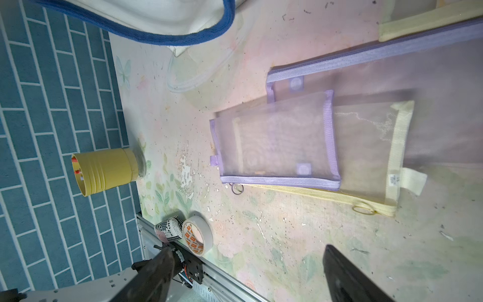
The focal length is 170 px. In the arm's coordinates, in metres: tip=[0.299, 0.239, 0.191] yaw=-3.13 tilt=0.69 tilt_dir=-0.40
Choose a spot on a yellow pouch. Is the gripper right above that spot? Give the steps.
Yellow pouch: at (366, 151)
Going straight down, the gripper lands at: (323, 173)
Error right in the image ~ 0.044 m
Error up in the image ~ 0.033 m
Image right, in the arm's axes = (cos(yaw), sin(yaw)) = (cos(-3.13), sin(-3.13)) = (-1.000, -0.012)
Image up, in the arm's axes = (-sin(yaw), cos(yaw)) = (0.012, -1.000)
Move = error right * image right + error up * image up = 0.044 * (-1.000, -0.012) + 0.033 * (0.012, -1.000) = (-0.044, -0.034) m
Goal = tip + move = (0.299, 0.239) + (-0.044, -0.034) = (0.255, 0.205) m
Distance to move = sqrt((-0.044)**2 + (-0.034)**2) = 0.056 m
Lined up (within 0.02 m)? 0.056 >= 0.02, so no
